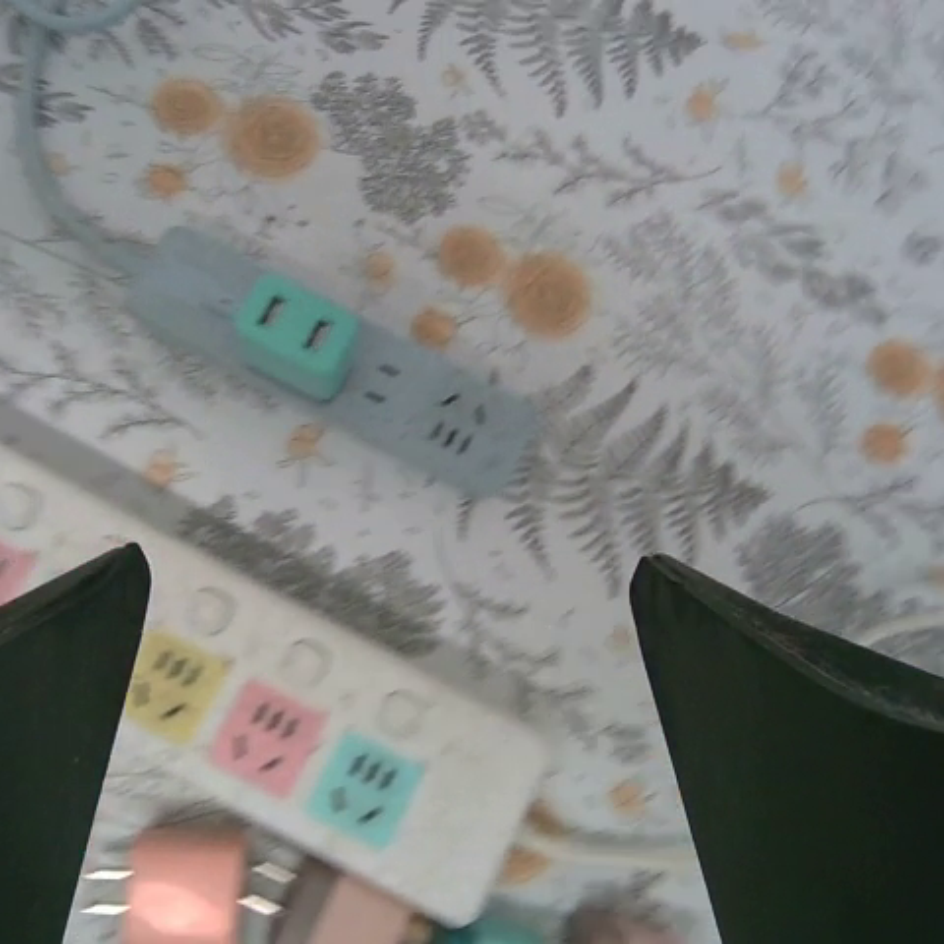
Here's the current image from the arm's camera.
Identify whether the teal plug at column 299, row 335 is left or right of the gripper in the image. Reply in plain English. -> I'd say left.
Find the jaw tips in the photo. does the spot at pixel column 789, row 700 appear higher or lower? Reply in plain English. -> The spot at pixel column 789, row 700 is lower in the photo.
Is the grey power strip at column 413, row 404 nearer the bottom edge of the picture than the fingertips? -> No.
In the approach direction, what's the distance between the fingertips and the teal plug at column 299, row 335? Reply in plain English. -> 12.8 centimeters from the fingertips.
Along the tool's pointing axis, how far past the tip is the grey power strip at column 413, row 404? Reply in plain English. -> Approx. 14.4 centimeters.
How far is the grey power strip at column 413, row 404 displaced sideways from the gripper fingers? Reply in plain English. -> Best guess: 0.8 centimeters right.
